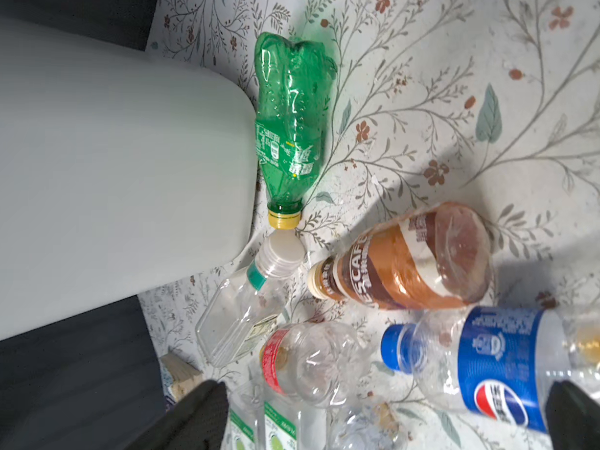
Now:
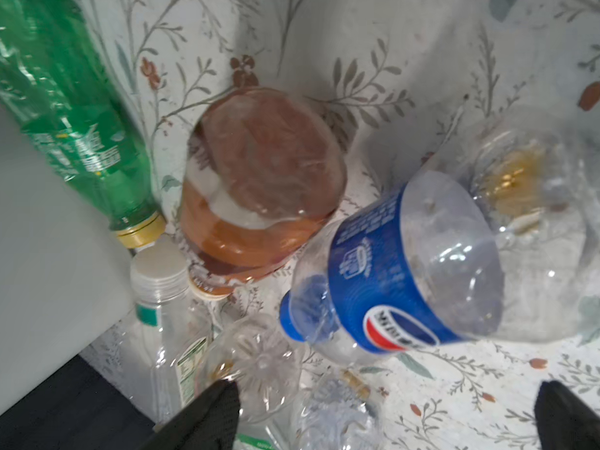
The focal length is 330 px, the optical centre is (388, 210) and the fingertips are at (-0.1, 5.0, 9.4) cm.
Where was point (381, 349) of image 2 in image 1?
[477, 409]
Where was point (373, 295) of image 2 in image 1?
[496, 373]
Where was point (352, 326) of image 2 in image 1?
[466, 383]
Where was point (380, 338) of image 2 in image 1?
[483, 401]
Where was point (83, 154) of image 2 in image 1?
[294, 160]
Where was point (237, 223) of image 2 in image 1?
[428, 284]
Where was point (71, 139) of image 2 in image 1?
[294, 148]
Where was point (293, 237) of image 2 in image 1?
[445, 304]
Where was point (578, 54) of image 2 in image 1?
out of view
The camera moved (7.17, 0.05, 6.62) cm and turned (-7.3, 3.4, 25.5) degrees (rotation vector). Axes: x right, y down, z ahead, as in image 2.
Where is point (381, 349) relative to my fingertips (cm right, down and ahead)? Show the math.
Match in image 1: (477, 409)
Lens distortion: small
With the camera's turn undone = (477, 409) rotated by (7.3, -3.4, -25.5) degrees = (515, 306)
Disparity in x = 515 − 381 = 134 px
Pixels from centre = 515 − 388 = 127 px
Depth = (focal length × move right − pixels from centre × move ahead) / disparity = (330 × 7.17 − 127 × 6.62) / 134 = (2366.1 − 840.74) / 134 = 1525.36 / 134 = 11.4 cm
Right of the camera ≈ -0.2 cm
Down from the camera ≈ 4.5 cm
From the fingertips = (right, down, depth) − fingertips = (-0.2, 4.5, 11.4) − (-0.1, 5.0, 9.4) = (-0.1, -0.5, 2.0) cm
If I closed now, would that point be between the fingertips? no
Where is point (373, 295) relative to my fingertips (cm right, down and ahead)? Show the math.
Match in image 1: (496, 373)
Lens distortion: small
With the camera's turn undone = (496, 373) rotated by (7.3, -3.4, -25.5) degrees = (518, 269)
Disparity in x = 518 − 373 = 145 px
Pixels from centre = 518 − 388 = 130 px
Depth = (focal length × move right − pixels from centre × move ahead) / disparity = (330 × 7.17 − 130 × 6.62) / 145 = (2366.1 − 860.6) / 145 = 1505.5 / 145 = 10.4 cm
Right of the camera ≈ -0.5 cm
Down from the camera ≈ 2.5 cm
From the fingertips = (right, down, depth) − fingertips = (-0.5, 2.5, 10.4) − (-0.1, 5.0, 9.4) = (-0.4, -2.5, 1.0) cm
If I closed now, would that point be between the fingertips? no
